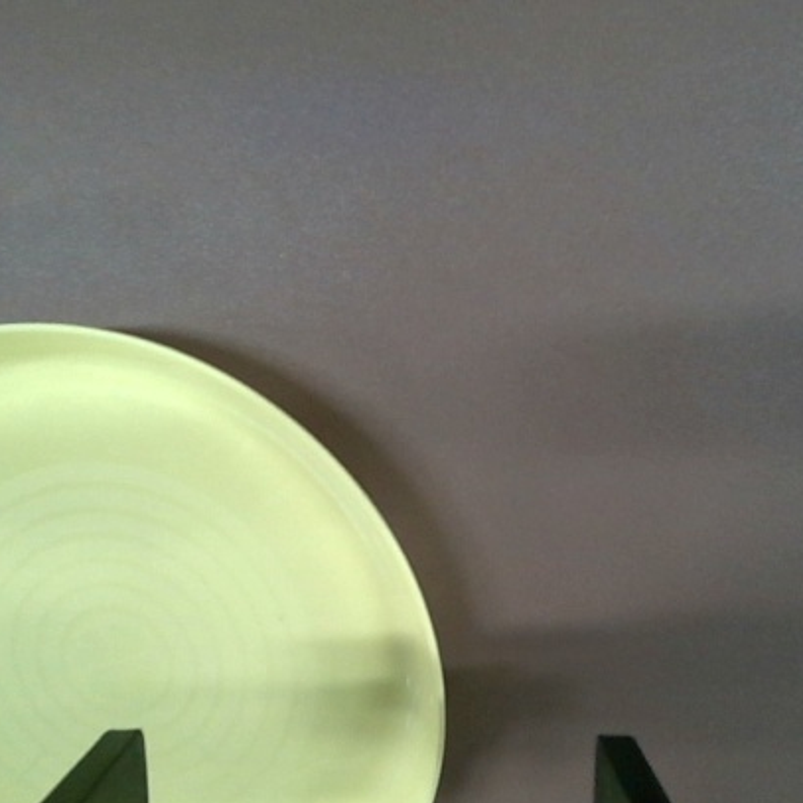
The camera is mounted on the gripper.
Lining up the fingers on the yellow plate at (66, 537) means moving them 8.3cm left and 4.0cm up.
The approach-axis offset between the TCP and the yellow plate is 3.9cm.
